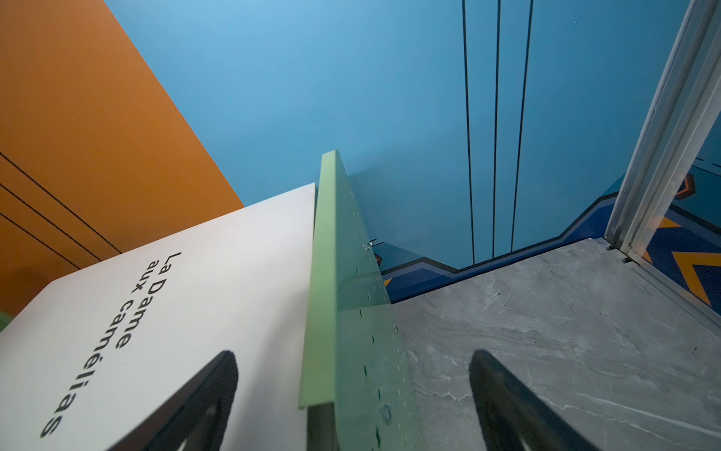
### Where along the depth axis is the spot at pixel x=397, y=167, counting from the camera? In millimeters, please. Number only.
356

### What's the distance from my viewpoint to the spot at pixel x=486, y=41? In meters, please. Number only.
0.281

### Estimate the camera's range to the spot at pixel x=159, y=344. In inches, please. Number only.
5.6

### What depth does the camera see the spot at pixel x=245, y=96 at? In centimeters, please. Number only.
28.2

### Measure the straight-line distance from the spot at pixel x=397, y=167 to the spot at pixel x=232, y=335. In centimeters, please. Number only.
28.7

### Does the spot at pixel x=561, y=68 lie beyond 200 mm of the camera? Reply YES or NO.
YES

